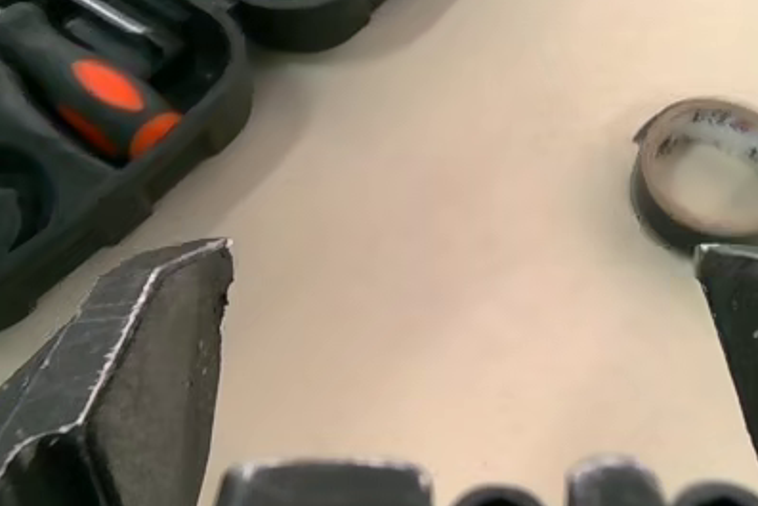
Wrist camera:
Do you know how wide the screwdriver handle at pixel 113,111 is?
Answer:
~23 millimeters
